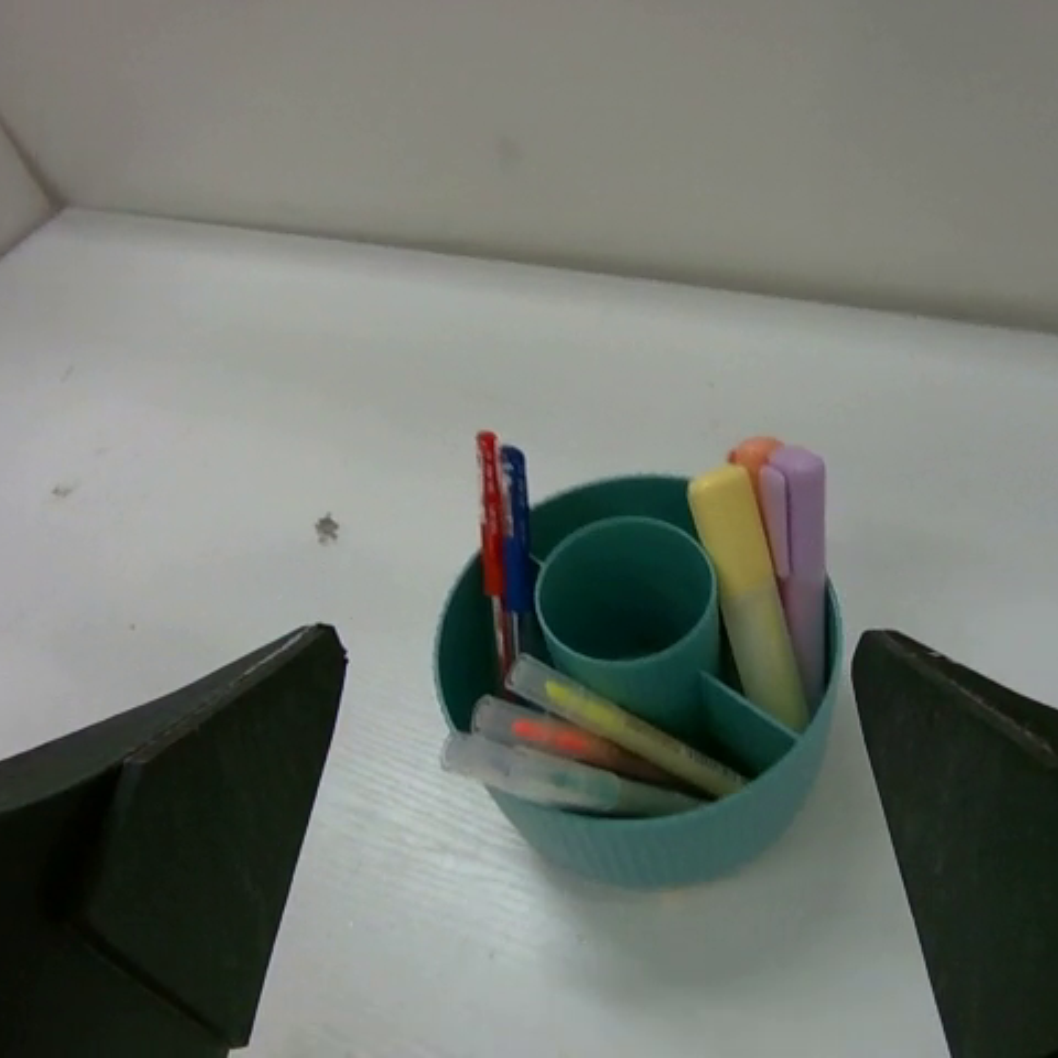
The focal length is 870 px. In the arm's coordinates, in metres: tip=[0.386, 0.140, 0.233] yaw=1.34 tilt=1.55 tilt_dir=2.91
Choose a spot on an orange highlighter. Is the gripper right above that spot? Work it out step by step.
Orange highlighter: at (514, 726)
Going straight down, the gripper lands at: (682, 974)
Error right in the image ~ -0.044 m
Error up in the image ~ 0.052 m
Image right, in the arm's axes = (cos(yaw), sin(yaw)) = (cos(1.34), sin(1.34)) = (0.229, 0.973)
Image up, in the arm's axes = (-sin(yaw), cos(yaw)) = (-0.973, 0.229)
Move = error right * image right + error up * image up = -0.044 * (0.229, 0.973) + 0.052 * (-0.973, 0.229) = (-0.061, -0.031) m
New position = tip + move = (0.386, 0.140) + (-0.061, -0.031) = (0.325, 0.109) m
Distance to move = sqrt((-0.061)**2 + (-0.031)**2) = 0.068 m
Lined up (within 0.02 m)? 0.068 >= 0.02, so no
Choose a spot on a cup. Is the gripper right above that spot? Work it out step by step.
Cup: at (627, 589)
Going straight down, the gripper lands at: (682, 974)
Error right in the image ~ -0.008 m
Error up in the image ~ 0.116 m
Image right, in the arm's axes = (cos(yaw), sin(yaw)) = (cos(1.34), sin(1.34)) = (0.229, 0.973)
Image up, in the arm's axes = (-sin(yaw), cos(yaw)) = (-0.973, 0.229)
Move = error right * image right + error up * image up = -0.008 * (0.229, 0.973) + 0.116 * (-0.973, 0.229) = (-0.115, 0.019) m
New position = tip + move = (0.386, 0.140) + (-0.115, 0.019) = (0.271, 0.159) m
Distance to move = sqrt((-0.115)**2 + 0.019**2) = 0.117 m
Lined up (within 0.02 m)? 0.117 >= 0.02, so no
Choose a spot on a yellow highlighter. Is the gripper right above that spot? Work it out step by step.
Yellow highlighter: at (719, 497)
Going straight down, the gripper lands at: (682, 974)
Error right in the image ~ 0.029 m
Error up in the image ~ 0.117 m
Image right, in the arm's axes = (cos(yaw), sin(yaw)) = (cos(1.34), sin(1.34)) = (0.229, 0.973)
Image up, in the arm's axes = (-sin(yaw), cos(yaw)) = (-0.973, 0.229)
Move = error right * image right + error up * image up = 0.029 * (0.229, 0.973) + 0.117 * (-0.973, 0.229) = (-0.107, 0.055) m
New position = tip + move = (0.386, 0.140) + (-0.107, 0.055) = (0.279, 0.195) m
Distance to move = sqrt((-0.107)**2 + 0.055**2) = 0.120 m
Lined up (within 0.02 m)? 0.120 >= 0.02, so no
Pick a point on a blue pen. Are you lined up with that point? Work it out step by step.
Blue pen: at (514, 463)
Going straight down, the gripper lands at: (682, 974)
Error right in the image ~ -0.046 m
Error up in the image ~ 0.152 m
Image right, in the arm's axes = (cos(yaw), sin(yaw)) = (cos(1.34), sin(1.34)) = (0.229, 0.973)
Image up, in the arm's axes = (-sin(yaw), cos(yaw)) = (-0.973, 0.229)
Move = error right * image right + error up * image up = -0.046 * (0.229, 0.973) + 0.152 * (-0.973, 0.229) = (-0.158, -0.010) m
New position = tip + move = (0.386, 0.140) + (-0.158, -0.010) = (0.228, 0.130) m
Distance to move = sqrt((-0.158)**2 + (-0.010)**2) = 0.158 m
Lined up (within 0.02 m)? 0.158 >= 0.02, so no
